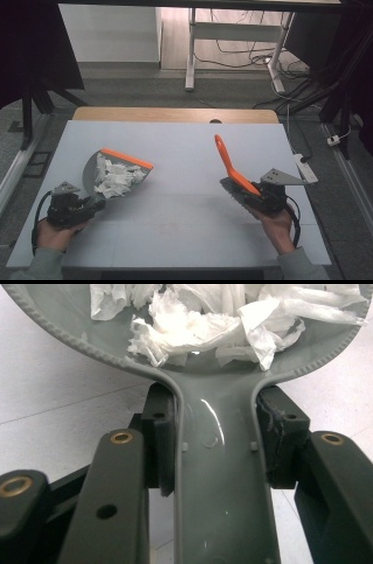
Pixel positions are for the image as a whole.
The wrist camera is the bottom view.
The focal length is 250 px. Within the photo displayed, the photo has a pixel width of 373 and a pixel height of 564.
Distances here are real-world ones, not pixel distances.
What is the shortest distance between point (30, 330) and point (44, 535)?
0.150 m

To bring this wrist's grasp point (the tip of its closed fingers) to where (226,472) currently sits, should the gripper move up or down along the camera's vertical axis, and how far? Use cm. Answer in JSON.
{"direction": "down", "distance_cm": 2.0}

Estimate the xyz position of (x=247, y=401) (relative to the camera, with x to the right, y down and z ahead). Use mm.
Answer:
(22, -8, 89)

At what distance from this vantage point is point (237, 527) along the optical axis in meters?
0.073

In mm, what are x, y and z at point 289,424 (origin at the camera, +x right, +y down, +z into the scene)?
(32, 0, 76)

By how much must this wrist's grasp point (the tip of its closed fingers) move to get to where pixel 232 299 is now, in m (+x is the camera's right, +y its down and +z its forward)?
(0.013, -0.053, 0.009)

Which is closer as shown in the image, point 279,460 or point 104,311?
point 279,460

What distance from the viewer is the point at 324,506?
65 mm

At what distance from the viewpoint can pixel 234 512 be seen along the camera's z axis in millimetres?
75

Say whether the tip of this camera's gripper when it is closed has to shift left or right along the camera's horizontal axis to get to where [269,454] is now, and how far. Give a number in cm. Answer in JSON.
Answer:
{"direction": "right", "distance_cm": 1.9}

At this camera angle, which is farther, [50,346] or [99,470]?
[50,346]

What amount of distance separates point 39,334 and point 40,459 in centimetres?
8.3

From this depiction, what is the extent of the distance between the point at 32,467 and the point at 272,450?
11.7 centimetres

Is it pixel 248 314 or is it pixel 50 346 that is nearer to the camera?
pixel 248 314

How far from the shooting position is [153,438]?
8.0 centimetres

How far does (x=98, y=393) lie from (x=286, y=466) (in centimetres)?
11.8

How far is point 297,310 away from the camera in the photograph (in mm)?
104

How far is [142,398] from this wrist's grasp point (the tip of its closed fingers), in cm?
6.5

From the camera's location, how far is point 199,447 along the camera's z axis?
0.088 m

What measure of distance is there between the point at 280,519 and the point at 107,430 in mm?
112

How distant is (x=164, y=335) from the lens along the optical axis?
10.4cm

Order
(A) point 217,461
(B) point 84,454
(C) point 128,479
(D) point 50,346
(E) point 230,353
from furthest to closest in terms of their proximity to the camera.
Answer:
1. (D) point 50,346
2. (B) point 84,454
3. (E) point 230,353
4. (A) point 217,461
5. (C) point 128,479

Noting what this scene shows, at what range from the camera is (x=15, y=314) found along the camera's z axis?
165 mm

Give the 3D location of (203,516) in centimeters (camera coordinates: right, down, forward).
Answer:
(0.5, 2.8, 7.6)

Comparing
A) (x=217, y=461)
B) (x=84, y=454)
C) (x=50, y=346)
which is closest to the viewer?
(x=217, y=461)

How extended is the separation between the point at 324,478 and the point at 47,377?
153 millimetres

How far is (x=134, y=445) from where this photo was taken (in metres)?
0.073
